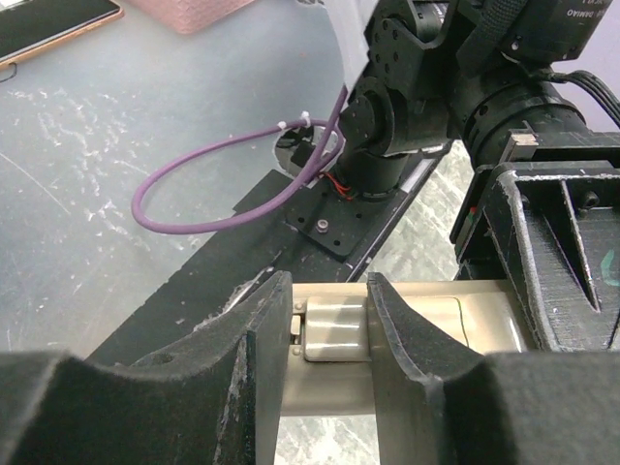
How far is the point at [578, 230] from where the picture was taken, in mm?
154

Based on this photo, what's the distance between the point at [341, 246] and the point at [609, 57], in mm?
414

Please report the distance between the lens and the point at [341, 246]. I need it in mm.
385

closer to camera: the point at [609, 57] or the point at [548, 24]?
point at [548, 24]

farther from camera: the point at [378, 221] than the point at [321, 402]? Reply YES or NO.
YES

